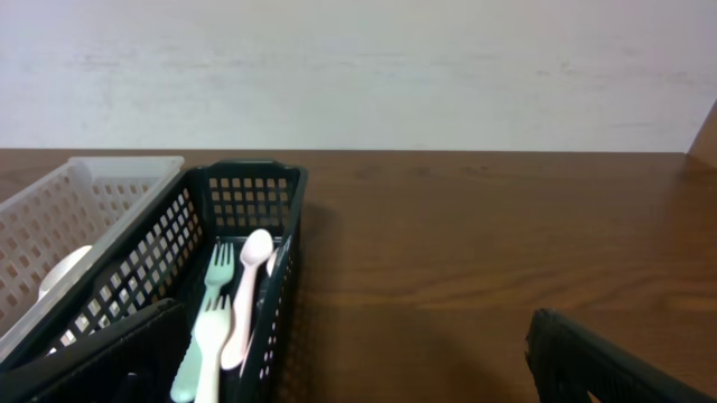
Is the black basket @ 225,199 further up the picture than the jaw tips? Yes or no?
yes
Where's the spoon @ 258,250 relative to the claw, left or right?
left
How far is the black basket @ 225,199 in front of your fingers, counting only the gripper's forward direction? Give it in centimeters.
26.8 centimeters
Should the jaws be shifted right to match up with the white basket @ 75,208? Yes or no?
no
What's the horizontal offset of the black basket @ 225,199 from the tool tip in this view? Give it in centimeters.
left by 13.5 centimeters
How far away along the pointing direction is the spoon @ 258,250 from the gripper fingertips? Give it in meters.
0.227 meters
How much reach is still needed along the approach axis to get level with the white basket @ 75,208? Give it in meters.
0.249 meters
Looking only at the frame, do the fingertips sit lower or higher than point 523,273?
lower
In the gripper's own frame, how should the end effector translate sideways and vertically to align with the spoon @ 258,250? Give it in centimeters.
left by 9.5 centimeters, down by 11.9 centimeters
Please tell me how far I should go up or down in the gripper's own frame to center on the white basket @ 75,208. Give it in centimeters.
down by 8.6 centimeters
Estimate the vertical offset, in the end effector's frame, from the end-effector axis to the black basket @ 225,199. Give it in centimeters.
down by 8.4 centimeters
